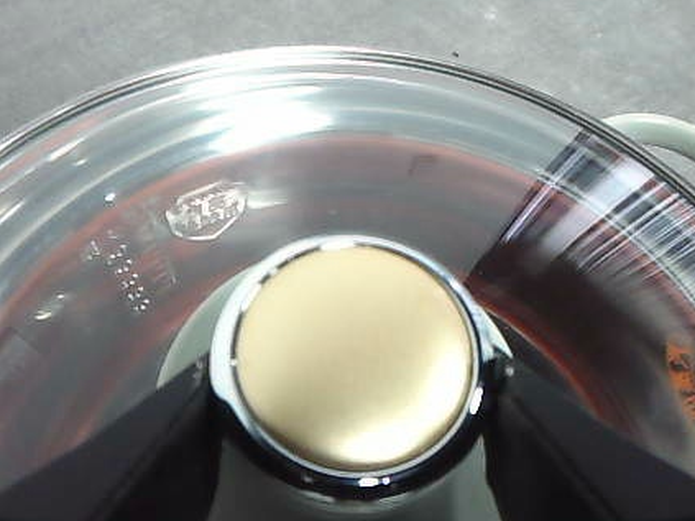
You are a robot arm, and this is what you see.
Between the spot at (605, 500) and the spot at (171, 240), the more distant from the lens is the spot at (171, 240).
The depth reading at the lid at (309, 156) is 22.0 cm.
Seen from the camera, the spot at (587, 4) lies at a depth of 44.7 cm.
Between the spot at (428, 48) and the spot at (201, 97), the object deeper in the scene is the spot at (428, 48).
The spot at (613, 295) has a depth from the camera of 20.5 cm.
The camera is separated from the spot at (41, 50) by 41.2 cm.
